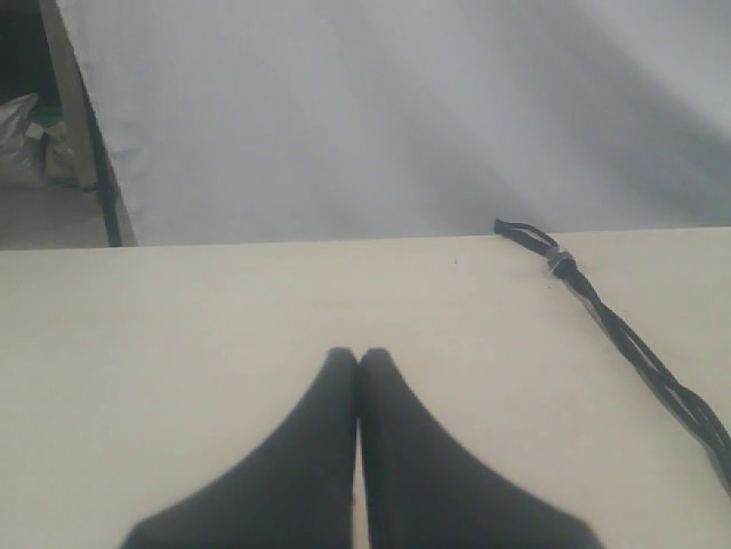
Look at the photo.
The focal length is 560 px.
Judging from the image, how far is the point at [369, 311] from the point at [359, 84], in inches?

19.5 in

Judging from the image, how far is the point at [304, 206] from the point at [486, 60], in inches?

15.5 in

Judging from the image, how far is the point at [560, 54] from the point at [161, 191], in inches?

28.7 in

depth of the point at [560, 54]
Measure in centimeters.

88.7 cm

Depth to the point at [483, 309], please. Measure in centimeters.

55.6 cm

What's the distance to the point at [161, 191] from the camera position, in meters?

1.050 m

